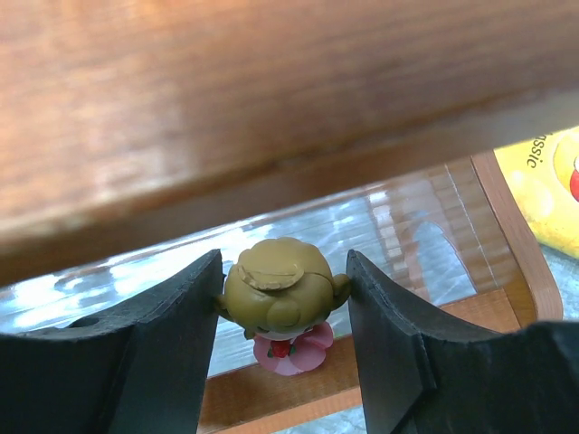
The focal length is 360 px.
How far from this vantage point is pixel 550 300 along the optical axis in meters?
0.133

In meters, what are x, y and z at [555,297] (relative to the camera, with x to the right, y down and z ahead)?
(0.098, 0.031, 0.133)

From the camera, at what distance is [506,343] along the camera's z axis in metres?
0.040

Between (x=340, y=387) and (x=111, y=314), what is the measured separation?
0.310ft

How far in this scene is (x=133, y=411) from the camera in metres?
0.071

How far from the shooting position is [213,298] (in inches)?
5.04

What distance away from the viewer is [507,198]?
141 mm

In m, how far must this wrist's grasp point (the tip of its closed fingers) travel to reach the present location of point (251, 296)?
0.038

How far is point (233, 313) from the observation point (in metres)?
0.115

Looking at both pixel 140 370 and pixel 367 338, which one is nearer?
pixel 140 370

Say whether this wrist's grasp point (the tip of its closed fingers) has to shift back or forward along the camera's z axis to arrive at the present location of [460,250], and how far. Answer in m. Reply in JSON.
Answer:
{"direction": "forward", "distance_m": 0.022}

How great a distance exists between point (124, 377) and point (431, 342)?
5.4 centimetres

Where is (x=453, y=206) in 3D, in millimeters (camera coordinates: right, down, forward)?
(74, -4, 167)

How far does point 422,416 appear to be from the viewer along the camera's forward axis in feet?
0.212

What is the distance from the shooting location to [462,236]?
16.6 cm

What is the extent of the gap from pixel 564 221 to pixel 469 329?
0.286 meters

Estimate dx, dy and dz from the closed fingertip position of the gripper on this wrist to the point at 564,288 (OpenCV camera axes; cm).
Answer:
(23.6, 4.5, 15.3)

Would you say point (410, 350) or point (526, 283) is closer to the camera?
point (410, 350)

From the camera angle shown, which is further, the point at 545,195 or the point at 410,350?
the point at 545,195

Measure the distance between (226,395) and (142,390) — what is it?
0.077m

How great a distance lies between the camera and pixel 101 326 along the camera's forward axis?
7.1cm

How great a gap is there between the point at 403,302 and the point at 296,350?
0.059 metres

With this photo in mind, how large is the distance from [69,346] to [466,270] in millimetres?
166

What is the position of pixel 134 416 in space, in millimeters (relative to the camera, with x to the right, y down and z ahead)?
(-34, 42, 73)

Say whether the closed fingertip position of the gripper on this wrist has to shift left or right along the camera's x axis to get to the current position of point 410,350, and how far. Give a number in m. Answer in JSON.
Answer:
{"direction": "right", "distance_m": 0.026}

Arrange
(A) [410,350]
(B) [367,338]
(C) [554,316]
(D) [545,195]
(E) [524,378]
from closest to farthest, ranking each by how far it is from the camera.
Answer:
(E) [524,378] → (A) [410,350] → (B) [367,338] → (C) [554,316] → (D) [545,195]

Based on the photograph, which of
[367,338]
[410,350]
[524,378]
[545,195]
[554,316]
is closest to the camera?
[524,378]
